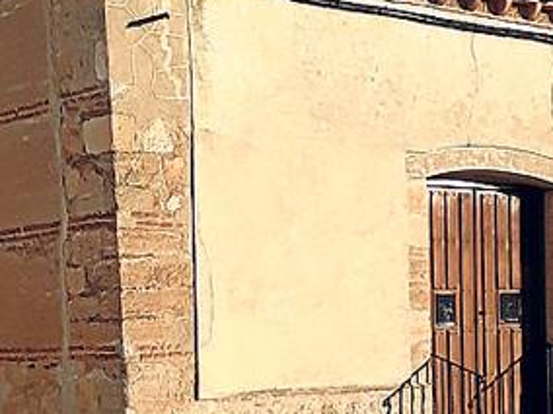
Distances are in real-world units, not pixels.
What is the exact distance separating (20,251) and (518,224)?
5153 mm

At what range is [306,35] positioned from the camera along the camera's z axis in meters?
11.9

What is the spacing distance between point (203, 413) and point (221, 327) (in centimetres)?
68

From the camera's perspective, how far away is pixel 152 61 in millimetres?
10880

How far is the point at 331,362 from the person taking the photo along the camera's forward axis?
11913 millimetres

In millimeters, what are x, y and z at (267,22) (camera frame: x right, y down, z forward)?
(-73, -1541, 11604)

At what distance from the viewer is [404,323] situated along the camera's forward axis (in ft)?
41.1

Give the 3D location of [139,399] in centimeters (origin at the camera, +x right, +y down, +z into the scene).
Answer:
(-102, 144, 1051)

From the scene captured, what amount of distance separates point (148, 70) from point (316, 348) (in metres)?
2.78

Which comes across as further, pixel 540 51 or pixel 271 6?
pixel 540 51

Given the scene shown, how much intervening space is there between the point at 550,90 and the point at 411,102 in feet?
6.11

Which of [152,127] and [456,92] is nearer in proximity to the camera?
[152,127]

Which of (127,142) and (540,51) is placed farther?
(540,51)

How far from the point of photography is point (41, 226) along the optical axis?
451 inches

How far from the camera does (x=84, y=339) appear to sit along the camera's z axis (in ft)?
35.8

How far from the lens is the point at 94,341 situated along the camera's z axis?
10.8 meters

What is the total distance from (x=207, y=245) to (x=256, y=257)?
1.70 ft

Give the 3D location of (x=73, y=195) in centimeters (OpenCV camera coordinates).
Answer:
(-160, -9, 1106)

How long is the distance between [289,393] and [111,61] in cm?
311

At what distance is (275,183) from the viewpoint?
456 inches

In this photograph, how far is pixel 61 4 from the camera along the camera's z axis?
36.4 ft
